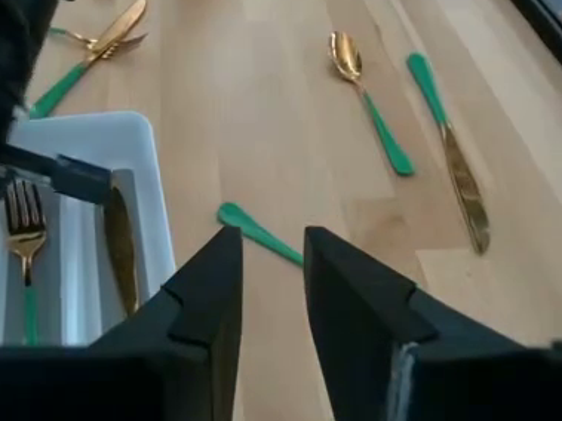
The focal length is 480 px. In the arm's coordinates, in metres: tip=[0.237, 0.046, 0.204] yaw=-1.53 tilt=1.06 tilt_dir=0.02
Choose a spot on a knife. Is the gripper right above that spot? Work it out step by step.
Knife: pixel (120, 248)
Spot straight below the gripper: below the image
Gap right in the image ≈ -0.082 m
Gap up in the image ≈ 0.123 m
Image right, in the arm's axes = (cos(yaw), sin(yaw)) = (cos(-1.53), sin(-1.53)) = (0.041, -0.999)
Image up, in the arm's axes = (-sin(yaw), cos(yaw)) = (0.999, 0.041)
Move = gap right × image right + gap up × image up = -0.082 × (0.041, -0.999) + 0.123 × (0.999, 0.041) = (0.120, 0.087) m
New position = tip + move = (0.237, 0.046) + (0.120, 0.087) = (0.357, 0.133) m
Length of the move = √(0.120² + 0.087²) = 0.148 m
Lined up (within 0.02 m)? 0.148 ≥ 0.02, so no
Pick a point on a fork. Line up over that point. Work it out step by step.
Fork: pixel (24, 240)
Spot straight below the gripper: below the image
Gap right in the image ≈ -0.149 m
Gap up in the image ≈ 0.125 m
Image right, in the arm's axes = (cos(yaw), sin(yaw)) = (cos(-1.53), sin(-1.53)) = (0.041, -0.999)
Image up, in the arm's axes = (-sin(yaw), cos(yaw)) = (0.999, 0.041)
Move = gap right × image right + gap up × image up = -0.149 × (0.041, -0.999) + 0.125 × (0.999, 0.041) = (0.119, 0.154) m
New position = tip + move = (0.237, 0.046) + (0.119, 0.154) = (0.356, 0.200) m
Length of the move = √(0.119² + 0.154²) = 0.195 m
Already lined up (within 0.02 m)? 0.195 ≥ 0.02, so no
